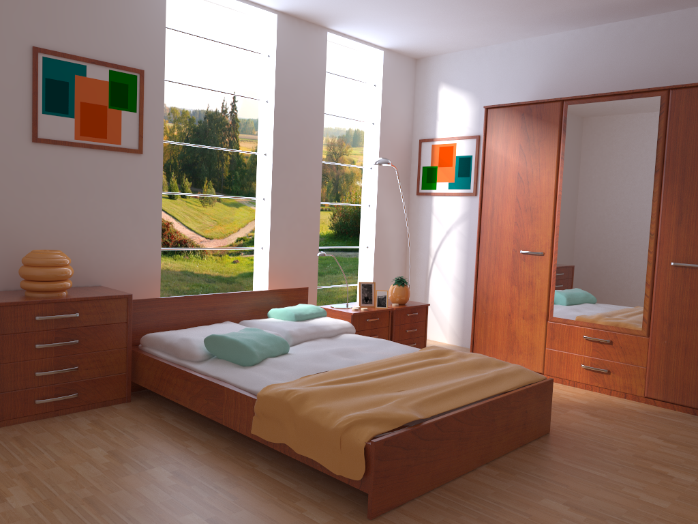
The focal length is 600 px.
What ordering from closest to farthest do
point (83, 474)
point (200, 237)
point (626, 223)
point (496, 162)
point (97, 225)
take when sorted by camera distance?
point (83, 474) < point (97, 225) < point (626, 223) < point (496, 162) < point (200, 237)

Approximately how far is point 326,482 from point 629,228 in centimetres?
260

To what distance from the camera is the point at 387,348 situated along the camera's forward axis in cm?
373

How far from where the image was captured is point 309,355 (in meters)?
3.39

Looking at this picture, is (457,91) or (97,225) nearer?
(97,225)

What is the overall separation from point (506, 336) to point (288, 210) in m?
1.92

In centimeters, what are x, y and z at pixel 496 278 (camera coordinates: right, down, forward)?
(112, 13, 459)

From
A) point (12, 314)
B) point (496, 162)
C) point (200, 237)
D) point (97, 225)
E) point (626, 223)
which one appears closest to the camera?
point (12, 314)

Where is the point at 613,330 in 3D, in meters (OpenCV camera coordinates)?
(1.74, 0.45, 3.99)

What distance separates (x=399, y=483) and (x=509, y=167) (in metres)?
2.84

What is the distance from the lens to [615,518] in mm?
2321

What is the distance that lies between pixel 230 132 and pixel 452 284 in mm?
2964

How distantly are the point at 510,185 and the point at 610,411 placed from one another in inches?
68.0

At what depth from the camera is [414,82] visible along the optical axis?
564 cm

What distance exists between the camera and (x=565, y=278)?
4.20 m

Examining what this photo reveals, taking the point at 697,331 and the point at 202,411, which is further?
the point at 697,331

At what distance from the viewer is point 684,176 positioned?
12.0 ft

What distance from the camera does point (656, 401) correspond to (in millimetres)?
3809

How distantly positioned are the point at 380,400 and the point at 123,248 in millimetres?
2045

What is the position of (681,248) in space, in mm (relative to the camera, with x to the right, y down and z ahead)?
(2031, -85, 3688)

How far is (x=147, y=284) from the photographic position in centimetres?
390

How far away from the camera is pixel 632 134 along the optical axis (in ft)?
12.7
